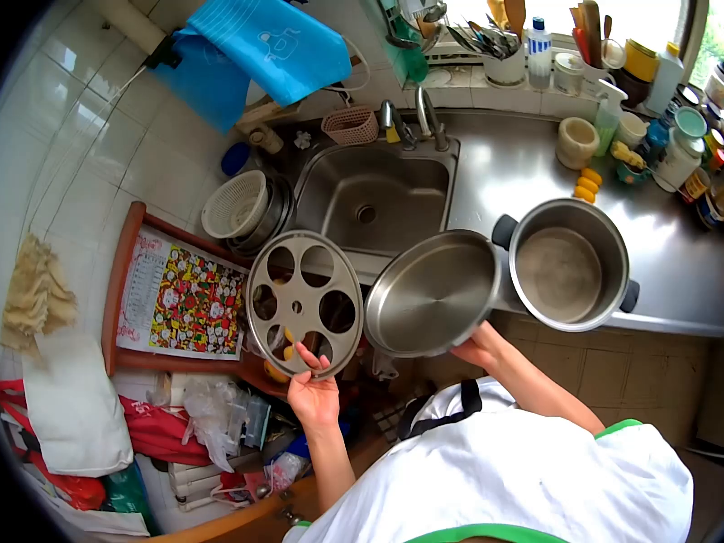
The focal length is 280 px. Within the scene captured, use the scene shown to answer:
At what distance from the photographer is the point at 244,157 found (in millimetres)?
833

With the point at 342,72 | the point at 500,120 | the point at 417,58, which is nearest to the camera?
the point at 342,72

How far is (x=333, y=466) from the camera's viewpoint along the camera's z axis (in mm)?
350

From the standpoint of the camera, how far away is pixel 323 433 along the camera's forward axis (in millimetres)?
367

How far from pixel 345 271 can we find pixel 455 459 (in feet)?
0.929

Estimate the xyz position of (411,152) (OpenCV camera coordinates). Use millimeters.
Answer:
(146, -362, 785)

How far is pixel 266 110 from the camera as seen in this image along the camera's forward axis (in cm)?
60.1

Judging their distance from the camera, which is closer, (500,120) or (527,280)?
(527,280)

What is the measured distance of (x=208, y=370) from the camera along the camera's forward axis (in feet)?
2.842

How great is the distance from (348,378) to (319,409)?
861 millimetres

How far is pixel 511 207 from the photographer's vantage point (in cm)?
109.3

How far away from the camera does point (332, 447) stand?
36.0 centimetres

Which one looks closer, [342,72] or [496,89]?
[342,72]

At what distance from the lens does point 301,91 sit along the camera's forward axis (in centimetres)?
41.1

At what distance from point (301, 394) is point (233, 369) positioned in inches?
26.16

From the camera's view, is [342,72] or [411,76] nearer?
[342,72]

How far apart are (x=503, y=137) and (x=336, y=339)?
0.856 metres

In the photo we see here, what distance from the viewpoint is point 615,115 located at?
368 millimetres

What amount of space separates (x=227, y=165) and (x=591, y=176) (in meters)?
1.111

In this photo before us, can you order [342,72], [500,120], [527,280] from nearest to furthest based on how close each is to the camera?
[342,72] → [527,280] → [500,120]

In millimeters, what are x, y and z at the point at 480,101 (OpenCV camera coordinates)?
(318, -471, 609)

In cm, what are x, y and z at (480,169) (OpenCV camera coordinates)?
(48.6, -42.0, 101.8)

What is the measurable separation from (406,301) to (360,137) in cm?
57.8
